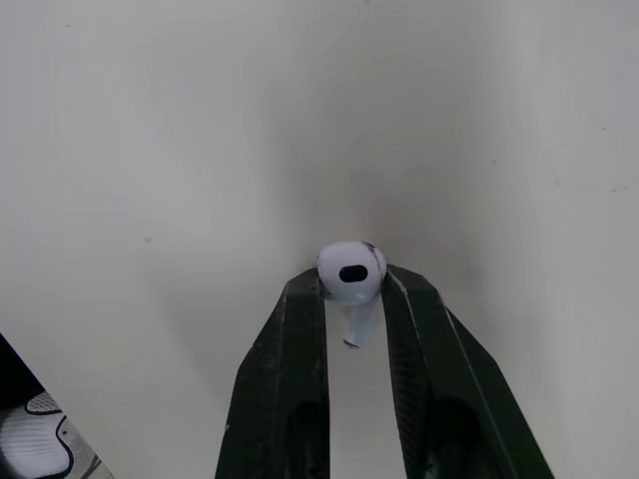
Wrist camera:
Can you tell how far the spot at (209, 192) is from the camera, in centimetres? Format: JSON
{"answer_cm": 9.6}

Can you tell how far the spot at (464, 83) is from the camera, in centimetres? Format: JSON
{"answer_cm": 8.7}

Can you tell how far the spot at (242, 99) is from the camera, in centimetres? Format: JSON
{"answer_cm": 8.9}

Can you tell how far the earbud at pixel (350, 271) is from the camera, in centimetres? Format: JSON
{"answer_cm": 9.0}

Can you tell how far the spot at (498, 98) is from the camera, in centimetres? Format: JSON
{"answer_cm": 8.8}

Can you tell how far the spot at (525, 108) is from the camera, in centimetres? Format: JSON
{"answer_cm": 8.9}

